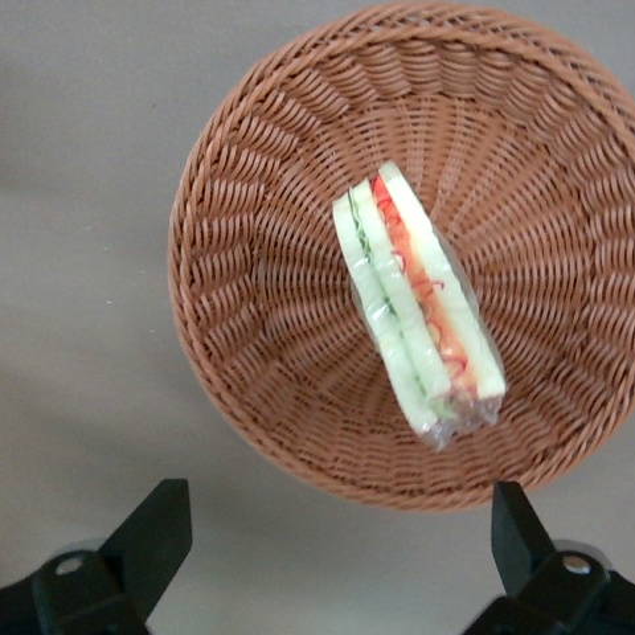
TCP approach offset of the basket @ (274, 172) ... 17.9 cm
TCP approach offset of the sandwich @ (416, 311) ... 9.6 cm
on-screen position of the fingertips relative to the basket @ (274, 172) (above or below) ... below
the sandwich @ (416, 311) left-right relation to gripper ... right
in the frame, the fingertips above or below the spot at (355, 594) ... above
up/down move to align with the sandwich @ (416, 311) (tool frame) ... 4.3 cm up
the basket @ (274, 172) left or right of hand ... left
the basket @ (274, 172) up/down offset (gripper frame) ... 11.9 cm up
